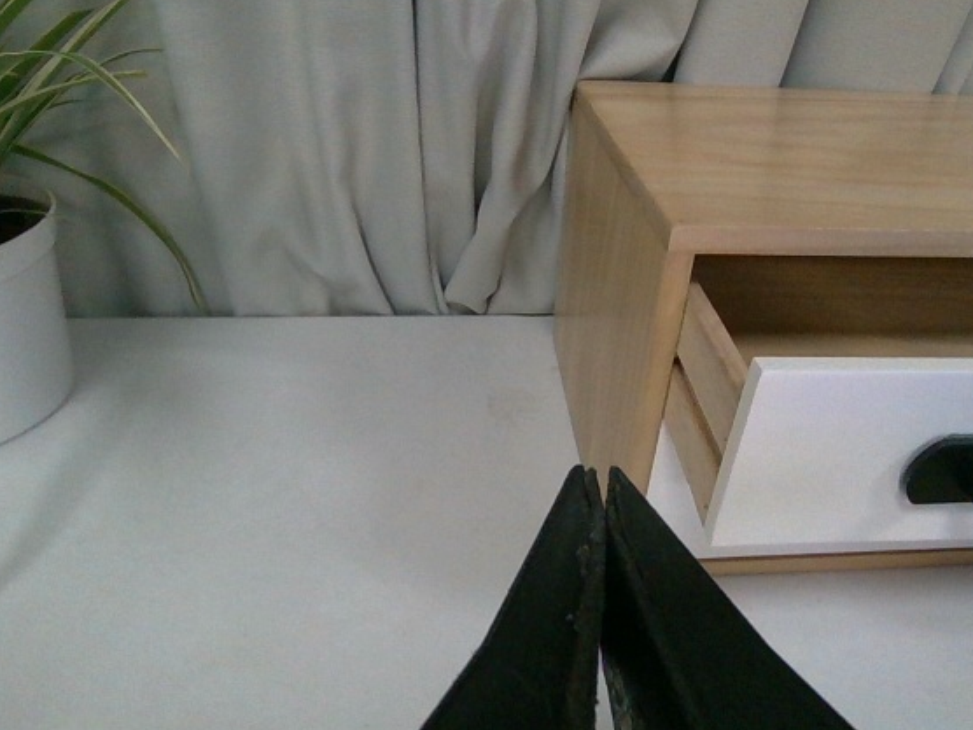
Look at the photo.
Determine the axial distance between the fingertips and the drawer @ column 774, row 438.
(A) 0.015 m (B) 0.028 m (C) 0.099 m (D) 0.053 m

C

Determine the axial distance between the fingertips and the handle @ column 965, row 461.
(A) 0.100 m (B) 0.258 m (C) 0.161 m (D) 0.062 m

A

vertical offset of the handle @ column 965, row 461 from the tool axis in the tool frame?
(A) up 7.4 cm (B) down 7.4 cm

B

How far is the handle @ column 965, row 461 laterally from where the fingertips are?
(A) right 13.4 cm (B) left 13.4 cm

A

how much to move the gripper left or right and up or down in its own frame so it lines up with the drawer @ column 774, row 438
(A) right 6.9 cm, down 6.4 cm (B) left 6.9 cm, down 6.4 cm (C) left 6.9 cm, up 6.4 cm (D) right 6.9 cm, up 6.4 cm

A

